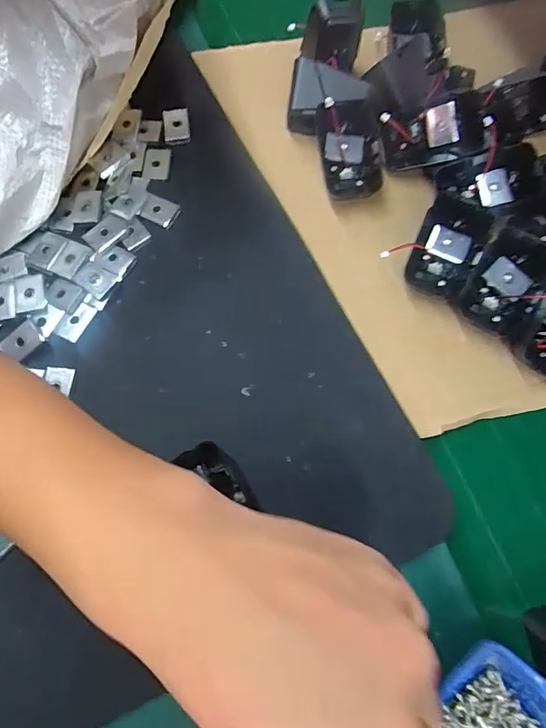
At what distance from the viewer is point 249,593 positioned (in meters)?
0.144

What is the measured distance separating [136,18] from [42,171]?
116 mm

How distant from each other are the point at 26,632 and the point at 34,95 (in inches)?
12.86

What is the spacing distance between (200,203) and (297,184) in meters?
0.077

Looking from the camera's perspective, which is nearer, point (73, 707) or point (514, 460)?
point (73, 707)

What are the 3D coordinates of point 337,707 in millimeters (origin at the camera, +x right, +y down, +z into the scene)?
(17, 92, 126)

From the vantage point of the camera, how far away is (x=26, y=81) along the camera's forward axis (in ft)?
0.967

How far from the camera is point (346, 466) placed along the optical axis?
29.1cm

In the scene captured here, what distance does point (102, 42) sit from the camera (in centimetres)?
29.2

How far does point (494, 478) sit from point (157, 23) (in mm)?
373

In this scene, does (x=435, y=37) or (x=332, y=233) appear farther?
(x=435, y=37)

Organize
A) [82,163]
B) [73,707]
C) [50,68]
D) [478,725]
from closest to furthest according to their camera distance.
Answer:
[478,725] < [73,707] < [50,68] < [82,163]

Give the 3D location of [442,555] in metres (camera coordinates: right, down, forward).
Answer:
(0.100, 0.112, 0.276)

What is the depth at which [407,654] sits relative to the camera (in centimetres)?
13.5

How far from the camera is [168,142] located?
371mm

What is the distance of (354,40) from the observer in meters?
0.358

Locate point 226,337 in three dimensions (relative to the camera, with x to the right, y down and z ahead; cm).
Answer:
(-3.2, -1.8, 31.8)

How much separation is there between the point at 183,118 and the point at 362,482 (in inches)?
12.18

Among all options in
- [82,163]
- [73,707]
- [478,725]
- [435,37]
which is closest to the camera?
[478,725]

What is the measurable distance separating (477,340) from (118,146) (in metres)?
0.305

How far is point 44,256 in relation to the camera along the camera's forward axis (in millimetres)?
335

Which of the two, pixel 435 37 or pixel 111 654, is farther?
pixel 435 37

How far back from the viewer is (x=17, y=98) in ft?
0.975
